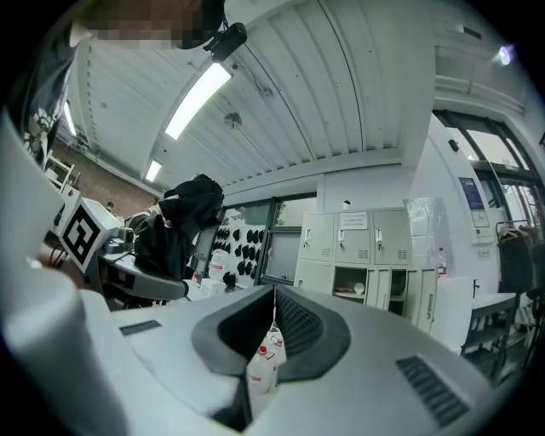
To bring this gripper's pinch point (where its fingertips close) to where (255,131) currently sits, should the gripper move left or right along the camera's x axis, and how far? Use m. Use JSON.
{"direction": "left", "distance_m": 0.244}

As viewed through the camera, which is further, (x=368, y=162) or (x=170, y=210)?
(x=368, y=162)

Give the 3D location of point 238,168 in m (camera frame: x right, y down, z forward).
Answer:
(-0.693, -1.036, 2.393)

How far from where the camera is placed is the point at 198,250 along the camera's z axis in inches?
138.71

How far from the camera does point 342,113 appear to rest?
1109 millimetres

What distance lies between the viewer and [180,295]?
144 millimetres

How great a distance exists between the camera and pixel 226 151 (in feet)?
6.53

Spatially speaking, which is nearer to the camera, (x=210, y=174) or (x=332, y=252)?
(x=332, y=252)

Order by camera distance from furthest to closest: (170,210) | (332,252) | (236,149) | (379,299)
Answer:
(236,149) > (332,252) > (379,299) > (170,210)

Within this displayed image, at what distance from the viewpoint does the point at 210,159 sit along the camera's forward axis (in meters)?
2.23

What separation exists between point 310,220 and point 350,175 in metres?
1.03

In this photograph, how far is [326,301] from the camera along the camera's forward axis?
7.4cm

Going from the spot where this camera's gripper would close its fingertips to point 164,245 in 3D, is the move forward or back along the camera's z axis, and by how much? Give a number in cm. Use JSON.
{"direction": "forward", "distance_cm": 3.2}

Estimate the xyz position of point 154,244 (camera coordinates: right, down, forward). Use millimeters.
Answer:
(-151, 31, 127)

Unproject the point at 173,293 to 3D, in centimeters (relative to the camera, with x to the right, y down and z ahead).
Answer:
(-13.3, 9.7, 13.2)

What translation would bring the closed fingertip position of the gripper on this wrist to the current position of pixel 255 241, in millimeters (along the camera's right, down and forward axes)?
(-368, 360, 2409)

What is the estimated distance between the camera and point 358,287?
90.1cm

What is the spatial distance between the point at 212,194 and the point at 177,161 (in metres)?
3.23

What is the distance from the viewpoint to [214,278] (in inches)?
75.53

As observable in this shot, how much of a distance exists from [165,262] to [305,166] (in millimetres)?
2148

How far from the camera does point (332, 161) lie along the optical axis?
5.619 feet

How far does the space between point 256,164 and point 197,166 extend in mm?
1407

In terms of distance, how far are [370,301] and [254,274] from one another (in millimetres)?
1923

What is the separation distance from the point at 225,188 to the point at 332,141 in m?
2.62

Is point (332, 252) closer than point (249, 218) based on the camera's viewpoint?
Yes

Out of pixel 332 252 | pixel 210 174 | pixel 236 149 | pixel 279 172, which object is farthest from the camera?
pixel 210 174

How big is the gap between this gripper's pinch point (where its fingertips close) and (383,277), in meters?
0.85
